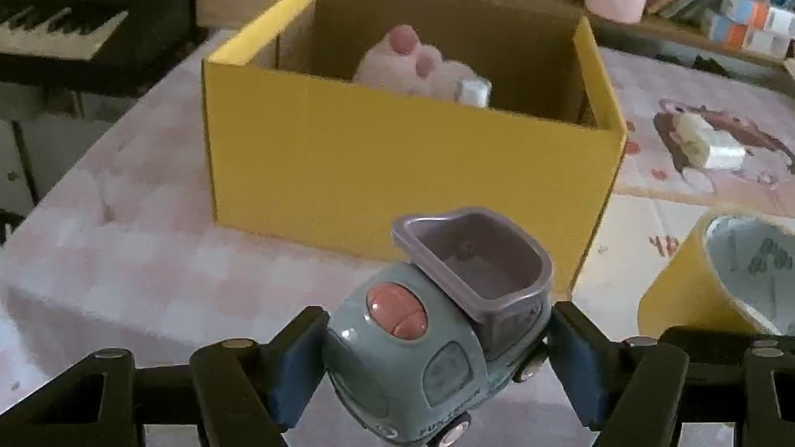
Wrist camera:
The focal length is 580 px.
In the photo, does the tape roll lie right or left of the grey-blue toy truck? Right
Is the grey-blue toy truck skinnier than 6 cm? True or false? True
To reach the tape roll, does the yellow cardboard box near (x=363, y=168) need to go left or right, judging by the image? Right
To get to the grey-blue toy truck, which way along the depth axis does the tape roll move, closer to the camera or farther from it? Closer
